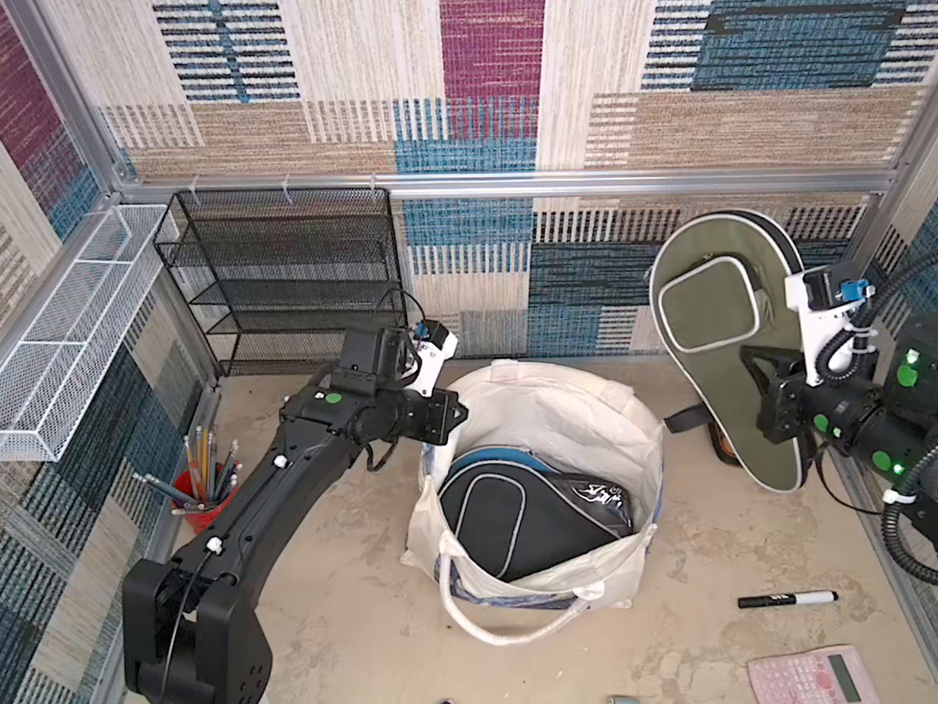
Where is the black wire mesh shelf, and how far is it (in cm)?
(310, 271), 111.7 cm
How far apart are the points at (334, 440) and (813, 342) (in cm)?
42.1
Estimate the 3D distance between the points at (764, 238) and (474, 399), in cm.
43.4
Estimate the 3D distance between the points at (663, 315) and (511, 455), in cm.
36.2
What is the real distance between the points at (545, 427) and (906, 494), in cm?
55.2
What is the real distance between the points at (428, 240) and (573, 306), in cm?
30.0
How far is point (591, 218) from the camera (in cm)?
103.7
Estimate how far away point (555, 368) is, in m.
0.841
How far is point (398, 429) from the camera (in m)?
0.716
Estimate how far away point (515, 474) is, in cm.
87.9
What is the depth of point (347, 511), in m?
1.022
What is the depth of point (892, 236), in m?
1.006
